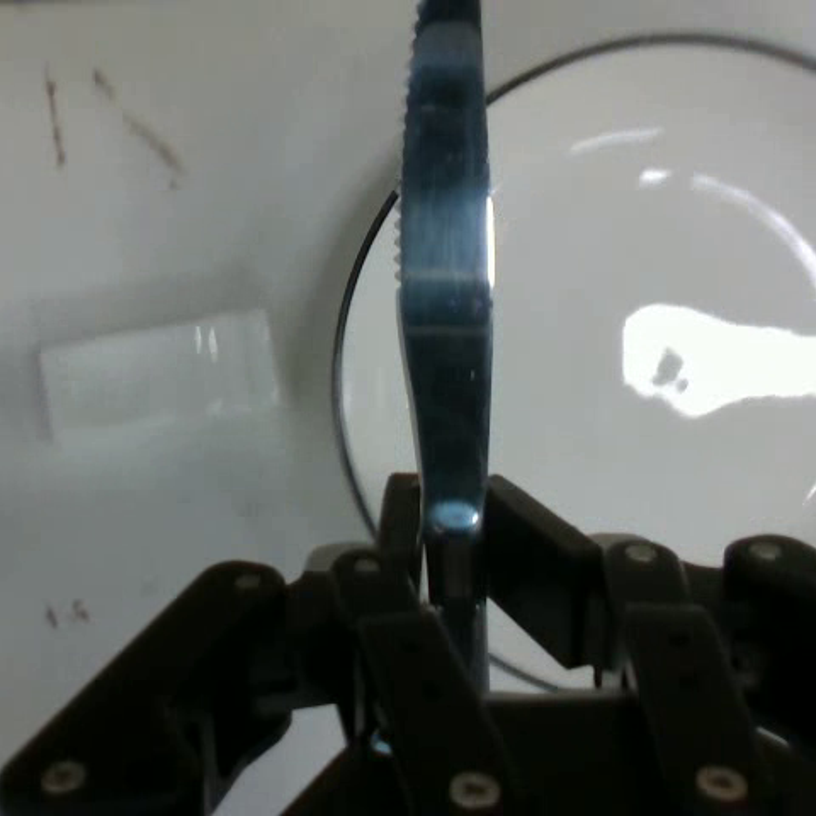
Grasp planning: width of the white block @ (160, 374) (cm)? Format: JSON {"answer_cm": 2.8}
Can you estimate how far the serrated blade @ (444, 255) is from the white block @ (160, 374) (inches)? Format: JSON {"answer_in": 6.9}
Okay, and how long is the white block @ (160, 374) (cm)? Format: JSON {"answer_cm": 7.0}
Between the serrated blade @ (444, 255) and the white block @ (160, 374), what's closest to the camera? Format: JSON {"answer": "serrated blade"}
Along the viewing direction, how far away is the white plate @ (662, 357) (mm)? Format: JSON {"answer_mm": 309}
